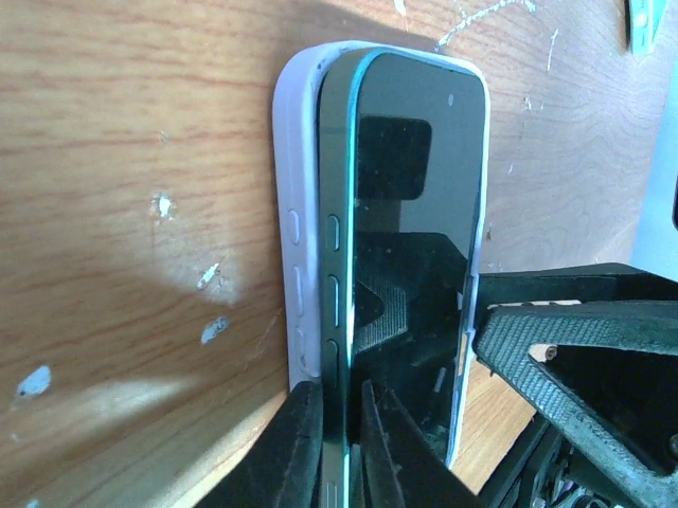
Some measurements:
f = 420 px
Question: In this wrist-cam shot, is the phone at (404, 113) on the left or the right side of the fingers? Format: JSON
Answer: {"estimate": "right"}

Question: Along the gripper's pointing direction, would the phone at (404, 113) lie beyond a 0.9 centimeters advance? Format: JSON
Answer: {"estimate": true}

